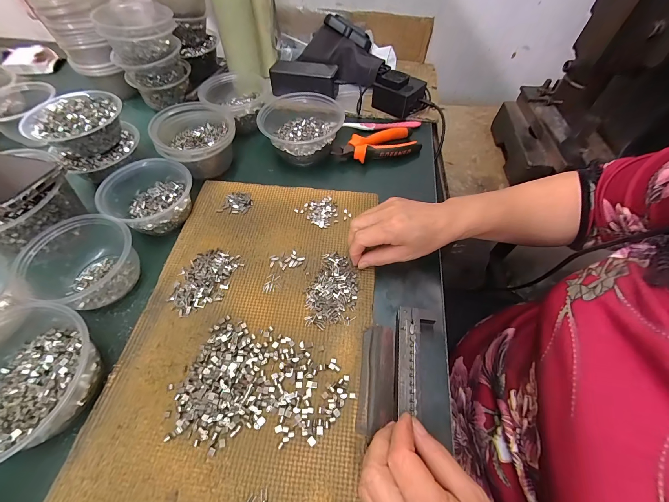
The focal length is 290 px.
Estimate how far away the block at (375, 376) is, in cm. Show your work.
Edges: (378, 325), (369, 441)
Actual size across the line of sight ≈ 11.7 cm
Size in pixels = √((378 − 369)² + (441 − 325)²) = 116 px
Depth = focal length × actual size / size in pixels = 290 × 11.7 / 116 = 29.2 cm
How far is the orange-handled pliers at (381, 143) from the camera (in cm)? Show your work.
Edges: (330, 154), (418, 142)
Actual size across the line of sight ≈ 15.2 cm
Size in pixels = √((418 − 330)² + (154 − 142)²) = 89 px
Depth = focal length × actual size / size in pixels = 290 × 15.2 / 89 = 49.5 cm
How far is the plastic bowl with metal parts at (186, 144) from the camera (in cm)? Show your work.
Edges: (148, 134), (235, 134)
Actual size across the line of sight ≈ 13.4 cm
Size in pixels = 235 − 148 = 87 px
Depth = focal length × actual size / size in pixels = 290 × 13.4 / 87 = 44.7 cm
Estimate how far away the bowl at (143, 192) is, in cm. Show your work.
Edges: (94, 198), (191, 198)
Actual size across the line of sight ≈ 13.3 cm
Size in pixels = 191 − 94 = 97 px
Depth = focal length × actual size / size in pixels = 290 × 13.3 / 97 = 39.8 cm
